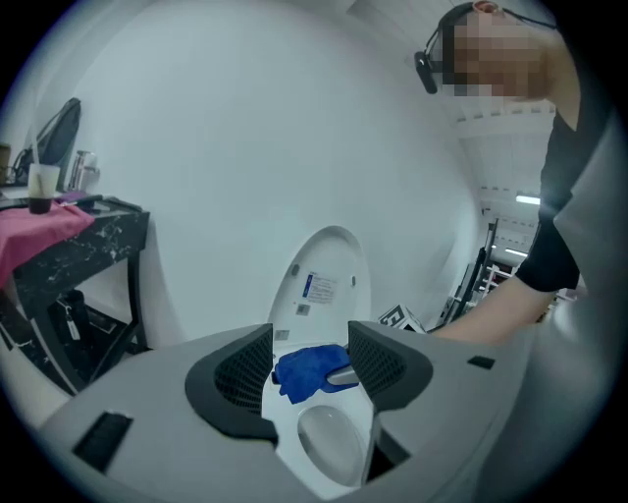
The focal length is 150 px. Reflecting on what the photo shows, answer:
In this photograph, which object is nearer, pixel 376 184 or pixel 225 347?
pixel 225 347

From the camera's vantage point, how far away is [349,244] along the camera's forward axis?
55.9 cm

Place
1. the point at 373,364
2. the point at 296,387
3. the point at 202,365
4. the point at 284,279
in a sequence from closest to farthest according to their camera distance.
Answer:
the point at 202,365 → the point at 373,364 → the point at 296,387 → the point at 284,279

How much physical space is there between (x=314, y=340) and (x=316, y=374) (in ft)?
1.07

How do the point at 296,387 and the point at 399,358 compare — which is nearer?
the point at 399,358

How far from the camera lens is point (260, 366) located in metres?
0.09

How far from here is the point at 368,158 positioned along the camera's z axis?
0.56 meters

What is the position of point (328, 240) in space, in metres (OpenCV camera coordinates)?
(0.049, -0.036, 0.517)

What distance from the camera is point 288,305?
0.47 m

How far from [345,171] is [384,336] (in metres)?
0.57

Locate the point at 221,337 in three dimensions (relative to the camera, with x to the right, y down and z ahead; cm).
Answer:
(-5.9, 5.5, 7.7)

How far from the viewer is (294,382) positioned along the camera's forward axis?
0.771ft

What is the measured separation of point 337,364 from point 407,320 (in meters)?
0.15

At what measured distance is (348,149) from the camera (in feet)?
1.68

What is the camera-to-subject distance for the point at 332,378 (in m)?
0.22

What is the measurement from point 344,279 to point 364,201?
32.9 cm

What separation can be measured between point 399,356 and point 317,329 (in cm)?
54.2

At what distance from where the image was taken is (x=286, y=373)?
258mm

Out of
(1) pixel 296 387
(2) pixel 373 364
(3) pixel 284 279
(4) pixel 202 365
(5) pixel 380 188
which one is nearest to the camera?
(4) pixel 202 365

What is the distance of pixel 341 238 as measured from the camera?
539mm

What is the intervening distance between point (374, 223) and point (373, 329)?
598 mm

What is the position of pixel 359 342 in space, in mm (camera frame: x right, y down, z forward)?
(33, 68, 96)

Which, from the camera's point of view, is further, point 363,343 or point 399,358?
point 363,343
